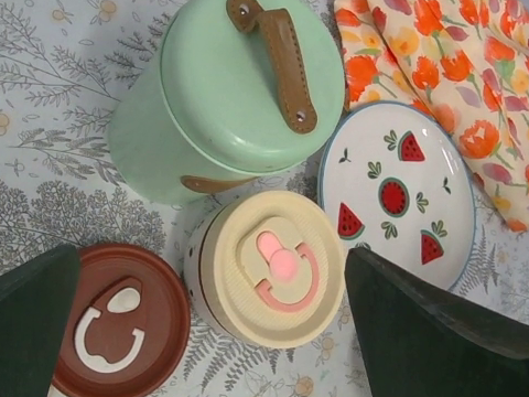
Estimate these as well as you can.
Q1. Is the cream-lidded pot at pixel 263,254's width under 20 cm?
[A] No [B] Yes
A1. B

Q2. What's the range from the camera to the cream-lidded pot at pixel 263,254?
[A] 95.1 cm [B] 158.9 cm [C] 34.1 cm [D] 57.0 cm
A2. C

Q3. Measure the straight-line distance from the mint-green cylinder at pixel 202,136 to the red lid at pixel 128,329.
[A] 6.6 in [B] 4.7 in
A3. A

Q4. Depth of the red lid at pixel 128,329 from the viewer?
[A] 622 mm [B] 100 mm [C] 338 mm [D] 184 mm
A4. C

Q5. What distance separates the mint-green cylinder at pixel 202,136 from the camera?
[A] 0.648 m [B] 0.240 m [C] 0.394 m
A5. B

